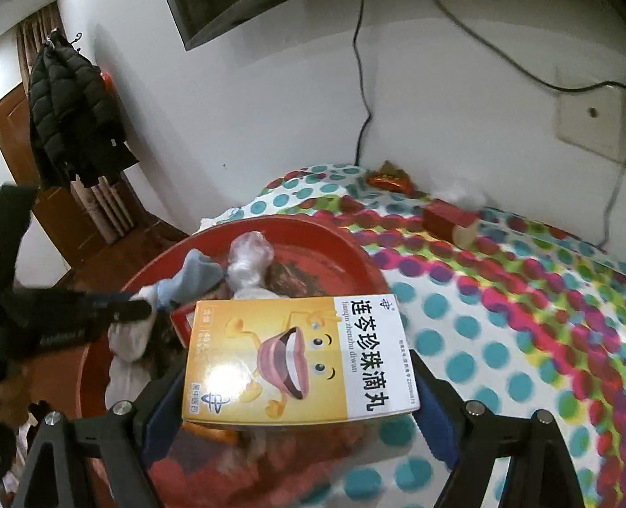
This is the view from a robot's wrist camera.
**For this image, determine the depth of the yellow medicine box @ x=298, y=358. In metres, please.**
0.092 m.

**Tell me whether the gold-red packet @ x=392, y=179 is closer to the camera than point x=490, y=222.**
Nope.

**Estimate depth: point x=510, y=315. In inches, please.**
7.3 in.

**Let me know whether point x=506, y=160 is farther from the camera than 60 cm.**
Nope.

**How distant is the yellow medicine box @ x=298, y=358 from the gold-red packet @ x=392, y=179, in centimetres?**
33.5 cm.

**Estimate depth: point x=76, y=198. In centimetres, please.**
177.1 cm.

